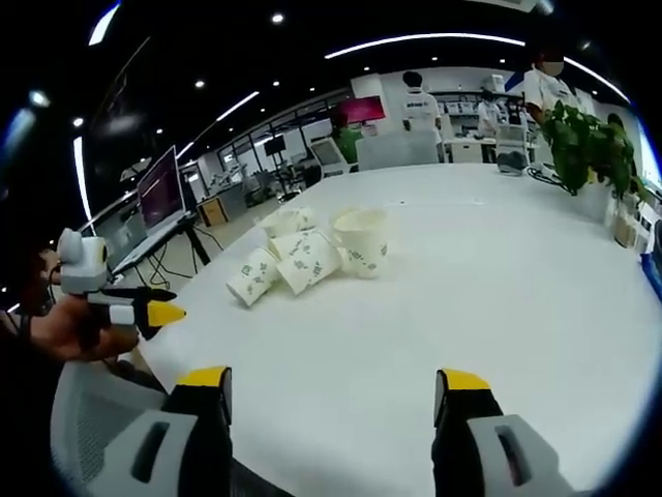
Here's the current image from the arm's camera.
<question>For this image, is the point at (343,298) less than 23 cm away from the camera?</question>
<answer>no</answer>
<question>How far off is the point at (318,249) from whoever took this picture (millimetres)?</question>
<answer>314 mm</answer>
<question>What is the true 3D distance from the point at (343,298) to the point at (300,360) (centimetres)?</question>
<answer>10.7 cm</answer>
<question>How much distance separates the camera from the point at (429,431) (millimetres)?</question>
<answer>125 mm</answer>
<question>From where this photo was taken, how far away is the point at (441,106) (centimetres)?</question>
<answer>319.7 cm</answer>
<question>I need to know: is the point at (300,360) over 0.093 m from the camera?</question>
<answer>yes</answer>
